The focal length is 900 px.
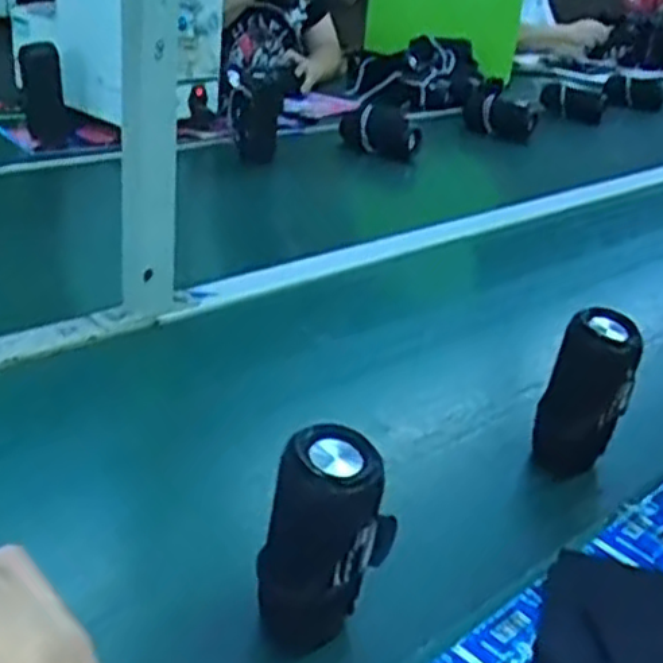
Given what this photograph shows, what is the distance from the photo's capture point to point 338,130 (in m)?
1.578

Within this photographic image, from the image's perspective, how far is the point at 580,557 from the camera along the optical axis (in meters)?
0.687

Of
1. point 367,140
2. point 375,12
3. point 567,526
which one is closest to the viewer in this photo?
point 567,526

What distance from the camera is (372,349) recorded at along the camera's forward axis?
985mm

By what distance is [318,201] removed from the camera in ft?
5.187

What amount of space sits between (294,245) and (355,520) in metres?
1.094

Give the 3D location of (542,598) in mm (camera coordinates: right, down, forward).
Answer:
(151, 191, 644)

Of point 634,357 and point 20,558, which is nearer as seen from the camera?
point 20,558

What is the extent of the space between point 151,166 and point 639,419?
54.6 centimetres

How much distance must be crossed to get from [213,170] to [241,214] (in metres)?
0.098

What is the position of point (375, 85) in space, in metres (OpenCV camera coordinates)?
(0.088, -0.493, 1.796)

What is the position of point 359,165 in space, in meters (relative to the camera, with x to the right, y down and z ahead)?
(0.048, -0.287, 1.544)

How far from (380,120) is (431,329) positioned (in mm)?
544

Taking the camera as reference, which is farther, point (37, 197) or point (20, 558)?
point (37, 197)

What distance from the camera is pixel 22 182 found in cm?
129.2

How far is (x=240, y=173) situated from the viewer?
1.542m

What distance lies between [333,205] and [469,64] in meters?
0.410

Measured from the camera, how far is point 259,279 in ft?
3.638

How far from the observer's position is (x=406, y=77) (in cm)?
175.5

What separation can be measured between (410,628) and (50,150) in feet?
3.317

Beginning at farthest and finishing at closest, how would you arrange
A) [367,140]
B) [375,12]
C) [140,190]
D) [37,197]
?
[375,12], [367,140], [37,197], [140,190]

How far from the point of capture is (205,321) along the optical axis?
94.0 centimetres

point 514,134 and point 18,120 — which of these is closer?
point 18,120
